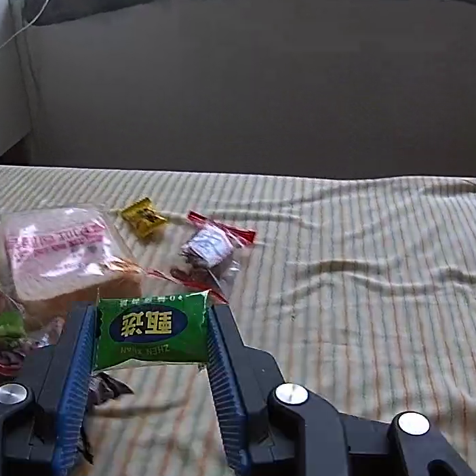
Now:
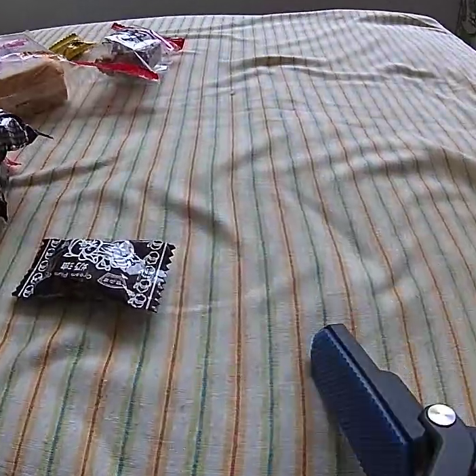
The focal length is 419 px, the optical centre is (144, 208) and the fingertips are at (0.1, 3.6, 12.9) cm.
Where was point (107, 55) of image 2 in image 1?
[181, 266]
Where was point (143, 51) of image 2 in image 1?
[216, 266]
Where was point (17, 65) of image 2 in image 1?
[97, 277]
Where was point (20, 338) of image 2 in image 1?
out of view
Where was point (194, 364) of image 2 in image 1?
out of view
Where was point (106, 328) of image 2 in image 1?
out of view
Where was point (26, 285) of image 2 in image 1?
out of view
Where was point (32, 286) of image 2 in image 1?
out of view
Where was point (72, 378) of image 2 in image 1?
out of view
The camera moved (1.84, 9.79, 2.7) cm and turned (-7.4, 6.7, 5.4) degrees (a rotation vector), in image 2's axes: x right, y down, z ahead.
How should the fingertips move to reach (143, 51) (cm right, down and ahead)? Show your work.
Same point in image 1: (216, 266)
Lens distortion: small
Corrected for the turn = (216, 266) rotated by (7.4, -6.7, -5.4) degrees = (168, 207)
Disparity in y = 207 - 51 = 156 px
Pixels from centre = 207 - 208 = -1 px
Depth = (focal length · move down - pixels from centre · move ahead) / disparity = (419 · 9.79 - (-1) · 2.7) / 156 = (4102.01 - (-2.7)) / 156 = 4104.71 / 156 = 26.3 cm
Right of the camera ≈ 0.0 cm
Down from the camera ≈ -10.4 cm
From the fingertips = (right, down, depth) - fingertips = (0.0, -10.4, 26.3) - (0.1, 3.6, 12.9) = (-0.1, -14.0, 13.4) cm
Would closing now pinch that exact spot? no
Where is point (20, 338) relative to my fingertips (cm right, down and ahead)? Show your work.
Same point in image 1: out of view, so can't triangulate
Depth by eye ≈ 12.6 cm
Right of the camera ≈ -4.0 cm
Down from the camera ≈ 4.2 cm
From the fingertips = (right, down, depth) - fingertips = (-4.0, 4.2, 12.6) - (0.1, 3.6, 12.9) = (-4.1, 0.6, -0.3) cm
Would closing now pinch that exact spot? maybe
